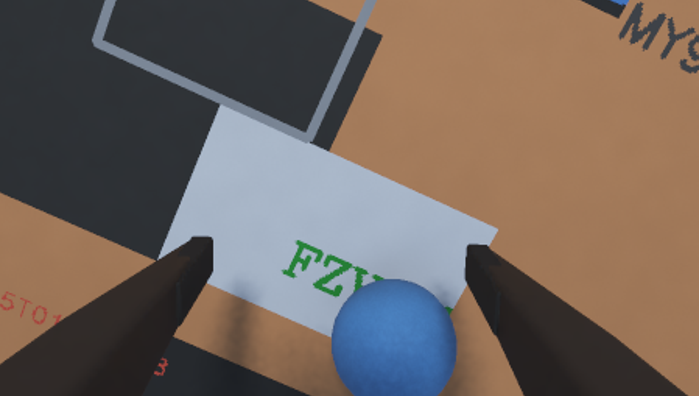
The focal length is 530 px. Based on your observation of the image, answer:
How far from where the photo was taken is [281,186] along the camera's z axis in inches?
7.09

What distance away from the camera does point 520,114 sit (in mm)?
170

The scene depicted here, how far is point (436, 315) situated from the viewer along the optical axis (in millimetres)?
163

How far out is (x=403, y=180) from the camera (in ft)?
0.584

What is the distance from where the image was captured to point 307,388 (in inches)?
8.07

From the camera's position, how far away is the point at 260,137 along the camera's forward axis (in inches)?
6.88

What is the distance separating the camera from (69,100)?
17.3 cm

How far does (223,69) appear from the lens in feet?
0.551
